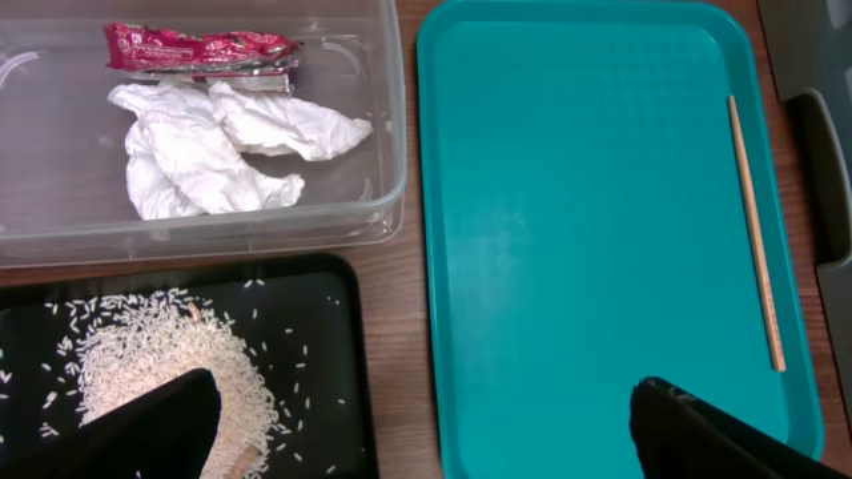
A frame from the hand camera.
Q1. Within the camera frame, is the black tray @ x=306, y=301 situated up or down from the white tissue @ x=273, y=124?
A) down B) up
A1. A

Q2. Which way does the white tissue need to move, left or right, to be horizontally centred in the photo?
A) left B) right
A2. B

